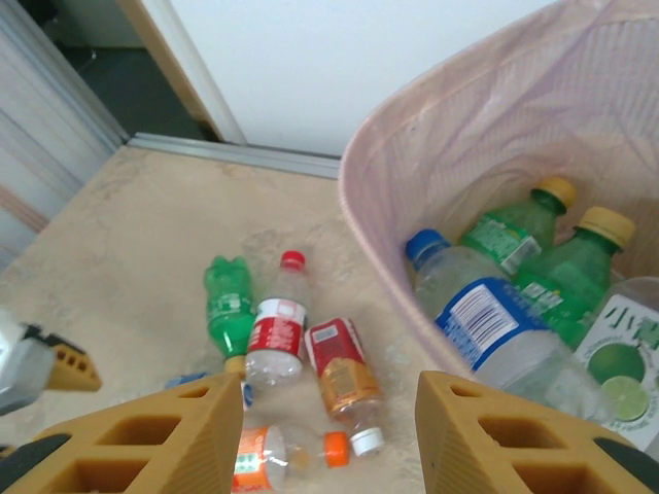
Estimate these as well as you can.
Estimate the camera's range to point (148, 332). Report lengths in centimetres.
56.6 cm
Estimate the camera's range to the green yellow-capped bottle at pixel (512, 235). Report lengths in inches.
12.0 in
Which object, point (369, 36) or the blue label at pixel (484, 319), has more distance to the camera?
Point (369, 36)
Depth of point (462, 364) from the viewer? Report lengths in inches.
5.5 in
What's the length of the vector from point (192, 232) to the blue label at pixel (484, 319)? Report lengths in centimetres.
53.6 cm
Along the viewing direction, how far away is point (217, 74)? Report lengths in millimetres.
729 mm
